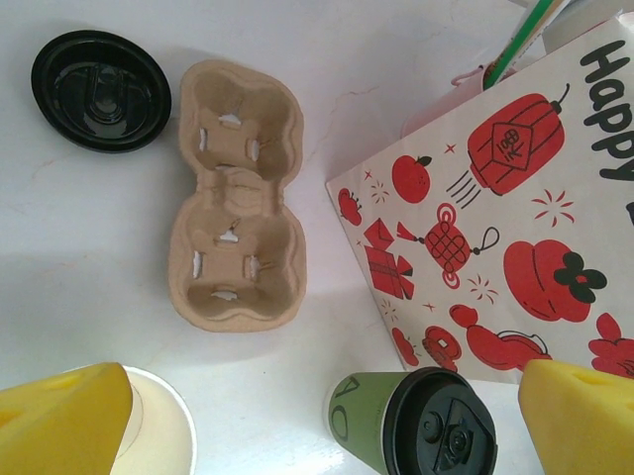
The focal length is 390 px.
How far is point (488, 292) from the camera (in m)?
0.272
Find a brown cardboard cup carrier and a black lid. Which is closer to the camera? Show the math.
Brown cardboard cup carrier: at (236, 274), depth ≈ 32.5 cm
Black lid: at (100, 88), depth ≈ 29.5 cm
Depths: 29.5 < 32.5
Closer: black lid
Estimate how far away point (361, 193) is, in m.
0.350
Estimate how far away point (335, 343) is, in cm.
36.1
